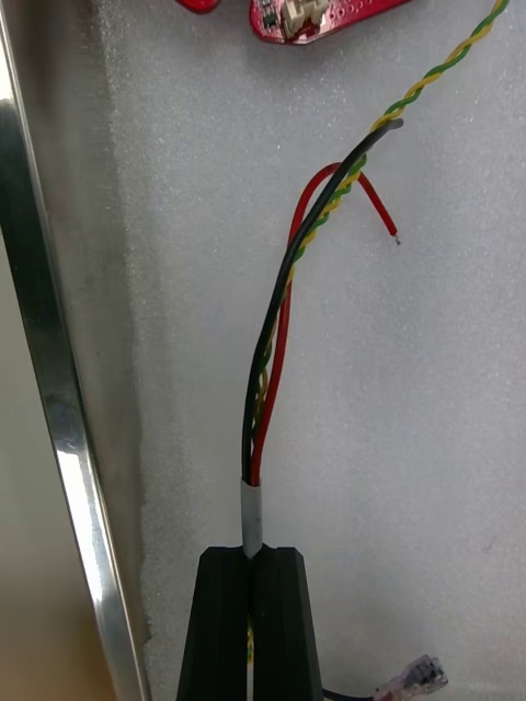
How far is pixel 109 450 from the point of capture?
122 mm

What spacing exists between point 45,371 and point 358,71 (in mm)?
104

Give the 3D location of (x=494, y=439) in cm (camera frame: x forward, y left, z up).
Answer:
(12.3, -6.9, -2.6)

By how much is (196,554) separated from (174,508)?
0.020 meters

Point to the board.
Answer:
(308, 13)

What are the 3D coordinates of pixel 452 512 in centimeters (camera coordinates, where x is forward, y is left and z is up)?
(13.1, -6.1, -5.0)

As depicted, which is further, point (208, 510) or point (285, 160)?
point (208, 510)

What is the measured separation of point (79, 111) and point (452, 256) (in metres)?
0.100

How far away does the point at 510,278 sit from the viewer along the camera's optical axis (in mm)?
110

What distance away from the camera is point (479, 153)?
102 mm

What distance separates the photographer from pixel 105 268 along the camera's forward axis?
0.384ft

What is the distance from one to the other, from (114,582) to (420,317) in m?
0.115

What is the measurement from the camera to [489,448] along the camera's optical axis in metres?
0.124

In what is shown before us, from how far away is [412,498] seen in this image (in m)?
0.131

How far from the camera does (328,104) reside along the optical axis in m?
0.103

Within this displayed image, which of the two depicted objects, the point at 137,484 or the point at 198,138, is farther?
the point at 137,484

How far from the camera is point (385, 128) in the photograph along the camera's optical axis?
0.101 meters

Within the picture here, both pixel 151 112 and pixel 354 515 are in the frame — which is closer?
pixel 151 112
